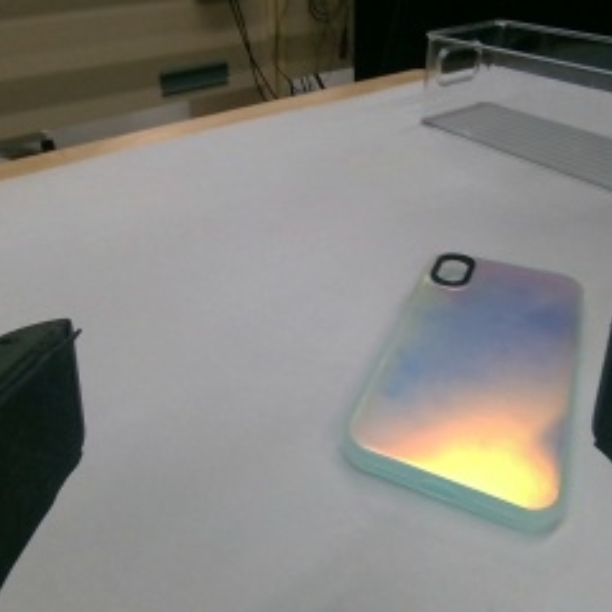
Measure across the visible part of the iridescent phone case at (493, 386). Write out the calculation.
Actual size ≈ 7.3 cm
Edge pixels: (385, 350), (569, 411)
Apparent size = √((569 − 385)² + (411 − 350)²) = 194 px
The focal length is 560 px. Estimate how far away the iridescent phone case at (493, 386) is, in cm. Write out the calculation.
Depth = focal length × actual size / apparent size = 560 × 7.3 / 194 = 21.1 cm
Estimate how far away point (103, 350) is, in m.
0.250
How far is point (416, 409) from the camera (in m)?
0.209
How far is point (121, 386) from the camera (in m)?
0.230
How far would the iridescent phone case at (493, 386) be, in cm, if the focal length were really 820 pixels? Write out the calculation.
Depth = focal length × actual size / apparent size = 820 × 7.3 / 194 = 30.9 cm
